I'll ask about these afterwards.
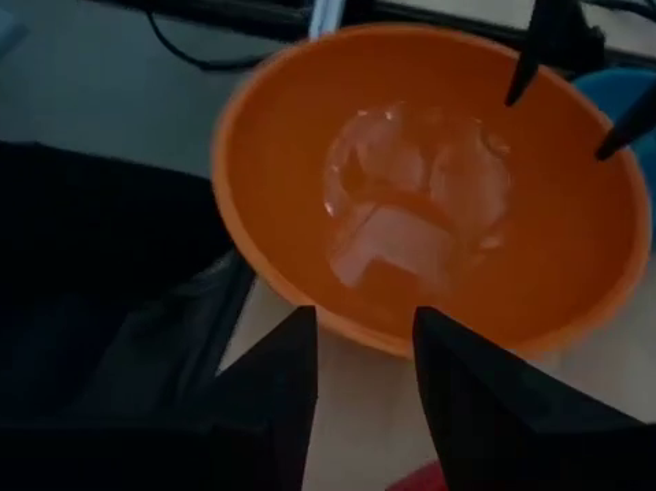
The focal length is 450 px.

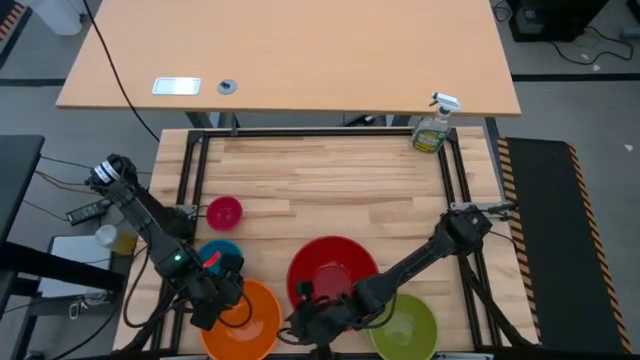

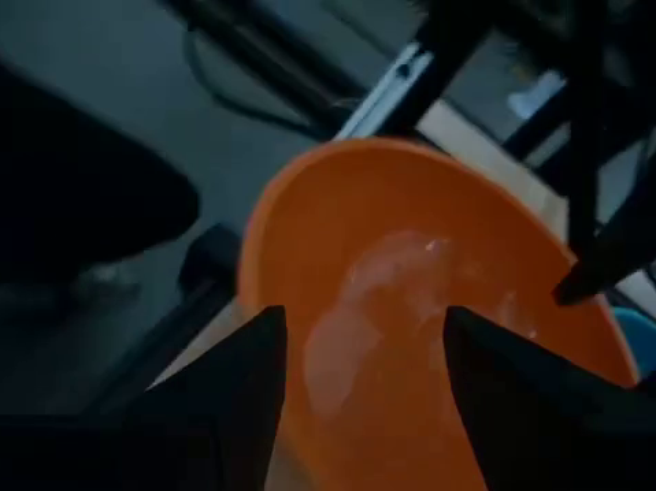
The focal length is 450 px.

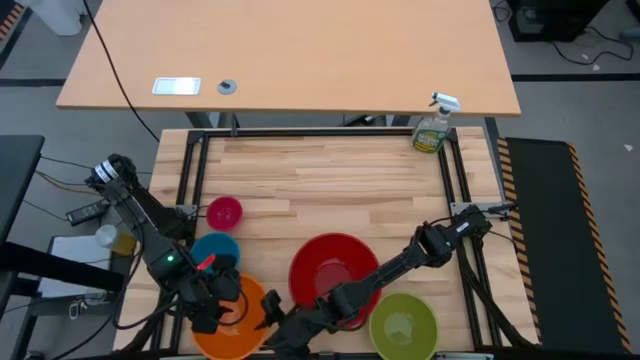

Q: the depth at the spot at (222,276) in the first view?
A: 28.9 cm
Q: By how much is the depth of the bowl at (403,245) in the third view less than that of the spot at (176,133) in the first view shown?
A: 76.1 cm
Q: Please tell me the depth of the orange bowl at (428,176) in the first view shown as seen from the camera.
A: 30.5 cm
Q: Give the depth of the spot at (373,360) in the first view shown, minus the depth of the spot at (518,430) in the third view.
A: 19.2 cm
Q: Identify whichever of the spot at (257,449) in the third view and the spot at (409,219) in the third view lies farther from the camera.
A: The spot at (409,219) in the third view
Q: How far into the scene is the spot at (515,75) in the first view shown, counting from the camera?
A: 21.2 cm
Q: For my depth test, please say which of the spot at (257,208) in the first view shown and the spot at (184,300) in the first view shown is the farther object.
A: The spot at (184,300) in the first view shown
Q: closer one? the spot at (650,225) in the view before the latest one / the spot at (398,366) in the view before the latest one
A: The spot at (650,225) in the view before the latest one
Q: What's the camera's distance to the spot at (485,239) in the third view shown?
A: 28.1 cm
